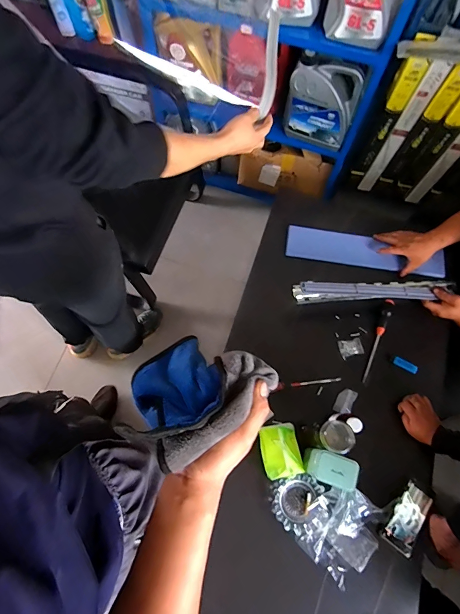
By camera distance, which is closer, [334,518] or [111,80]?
[334,518]

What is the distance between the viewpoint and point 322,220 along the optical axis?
1.11m

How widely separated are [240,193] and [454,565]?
159.5 cm

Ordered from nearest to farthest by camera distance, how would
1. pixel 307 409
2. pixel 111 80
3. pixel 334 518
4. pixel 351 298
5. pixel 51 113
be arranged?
pixel 51 113 → pixel 334 518 → pixel 307 409 → pixel 351 298 → pixel 111 80

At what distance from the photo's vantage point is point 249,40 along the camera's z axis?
1159 mm

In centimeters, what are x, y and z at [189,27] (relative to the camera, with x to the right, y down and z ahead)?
(-13.0, -88.5, 109.6)

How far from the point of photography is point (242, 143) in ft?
2.07

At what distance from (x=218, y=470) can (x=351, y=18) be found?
113.0cm

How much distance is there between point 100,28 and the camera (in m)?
1.27

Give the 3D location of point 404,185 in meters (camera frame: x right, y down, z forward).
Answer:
(0.686, -0.480, 1.362)

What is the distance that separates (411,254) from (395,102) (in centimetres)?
48.6

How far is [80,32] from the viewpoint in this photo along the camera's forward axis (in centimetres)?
131.9

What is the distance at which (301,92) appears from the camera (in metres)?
1.11

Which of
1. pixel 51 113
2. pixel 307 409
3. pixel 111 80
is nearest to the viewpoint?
pixel 51 113

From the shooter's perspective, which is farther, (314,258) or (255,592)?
(314,258)

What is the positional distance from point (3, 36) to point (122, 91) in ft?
3.64

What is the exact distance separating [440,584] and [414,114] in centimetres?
151.4

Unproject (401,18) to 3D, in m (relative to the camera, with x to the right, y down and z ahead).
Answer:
(0.442, -0.744, 0.891)

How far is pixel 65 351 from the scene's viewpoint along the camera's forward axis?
1.40 meters

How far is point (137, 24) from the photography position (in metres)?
1.13

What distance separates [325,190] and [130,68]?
33.25 inches

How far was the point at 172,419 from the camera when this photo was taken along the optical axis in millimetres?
355

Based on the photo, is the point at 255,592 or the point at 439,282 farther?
the point at 439,282
